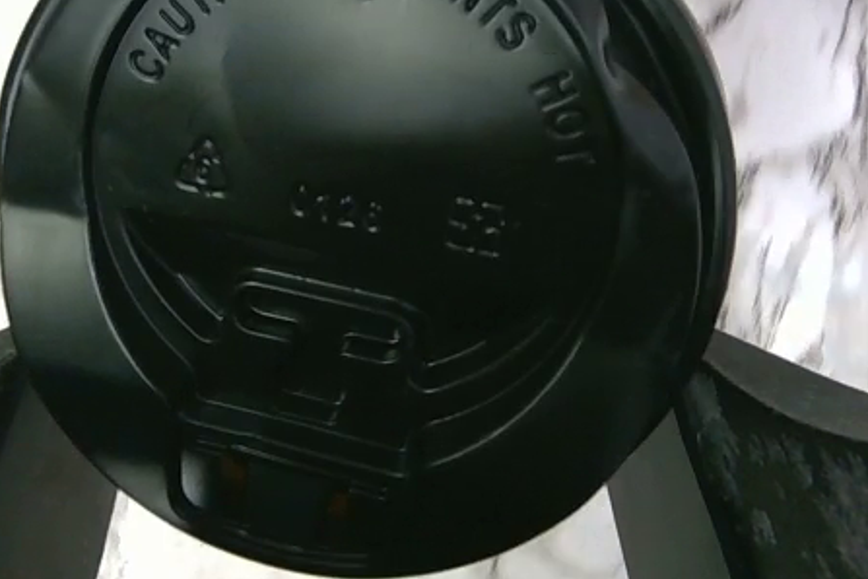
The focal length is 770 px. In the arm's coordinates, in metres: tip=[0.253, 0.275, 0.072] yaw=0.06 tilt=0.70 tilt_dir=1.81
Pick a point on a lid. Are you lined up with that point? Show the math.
Lid: at (367, 177)
Spot straight below the gripper: (360, 283)
Error right in the picture ≈ 0.013 m
Error up in the picture ≈ 0.032 m
Picture right, in the arm's axes = (cos(yaw), sin(yaw)) = (cos(0.06), sin(0.06)) = (0.998, 0.060)
Picture up, in the arm's axes = (-sin(yaw), cos(yaw)) = (-0.060, 0.998)
Move = error right * picture right + error up * picture up = 0.013 * (0.998, 0.060) + 0.032 * (-0.060, 0.998) = (0.011, 0.033) m
New position = tip + move = (0.253, 0.275) + (0.011, 0.033) = (0.264, 0.308) m
Distance to move = sqrt(0.011^2 + 0.033^2) = 0.035 m
Lined up (within 0.02 m)? 0.035 >= 0.02, so no
